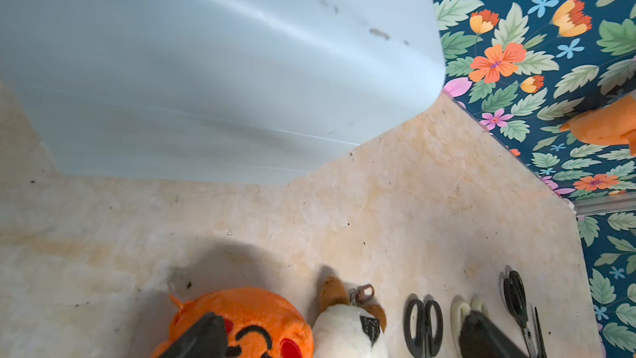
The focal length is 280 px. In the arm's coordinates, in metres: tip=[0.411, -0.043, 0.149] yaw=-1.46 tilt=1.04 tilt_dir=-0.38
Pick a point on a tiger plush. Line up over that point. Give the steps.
Tiger plush: pixel (260, 343)
Going straight down, the gripper lands at: (256, 313)
Offset right in the image ~ 0.003 m
Offset up in the image ~ -0.013 m
Image right, in the arm's axes = (cos(yaw), sin(yaw)) = (cos(-1.46), sin(-1.46)) = (0.111, -0.994)
Image up, in the arm's axes = (-sin(yaw), cos(yaw)) = (0.994, 0.111)
Move = offset right * image right + offset up * image up = 0.003 * (0.111, -0.994) + (-0.013) * (0.994, 0.111) = (-0.013, -0.004) m
Goal = tip + move = (0.411, -0.043) + (-0.013, -0.004) = (0.398, -0.047) m
Distance to move = sqrt((-0.013)**2 + (-0.004)**2) = 0.014 m
Lined up to begin with (within 0.02 m)? 0.014 < 0.02, so yes
